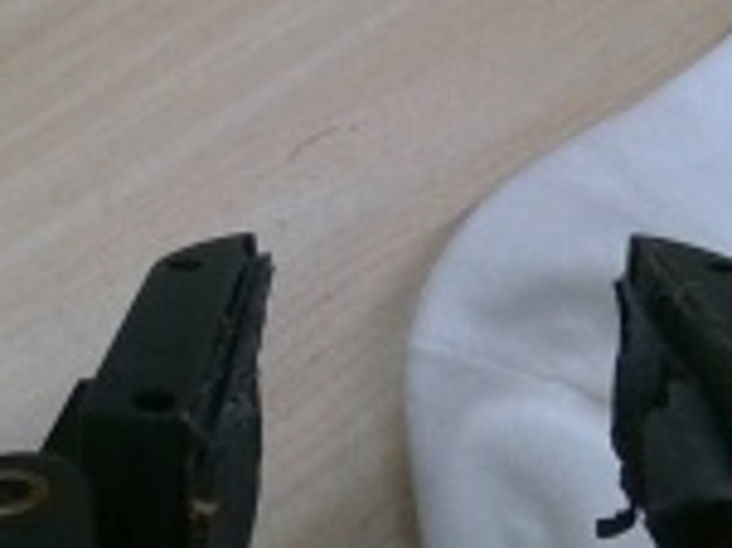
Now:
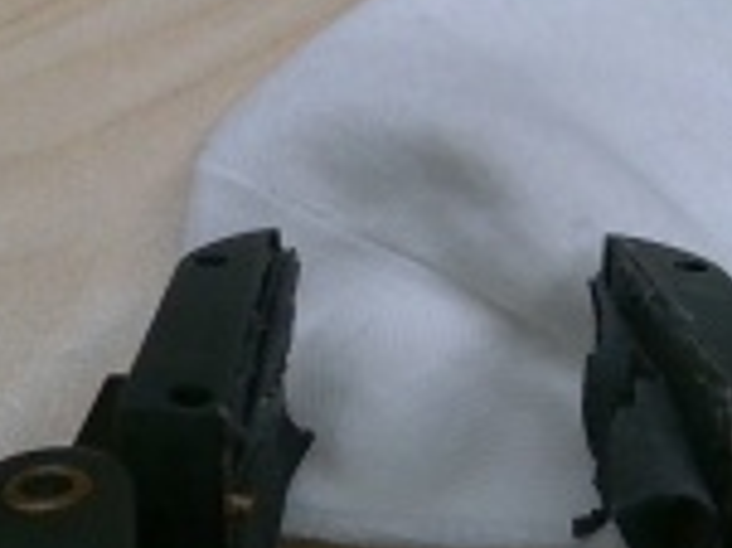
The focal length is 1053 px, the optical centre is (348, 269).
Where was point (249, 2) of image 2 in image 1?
out of view
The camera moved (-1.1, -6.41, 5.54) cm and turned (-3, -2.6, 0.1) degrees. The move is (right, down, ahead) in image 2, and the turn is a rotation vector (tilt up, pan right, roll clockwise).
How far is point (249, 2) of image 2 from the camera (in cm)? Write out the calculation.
Match in image 1: out of view, so can't triangulate
Depth ~ 13.7 cm
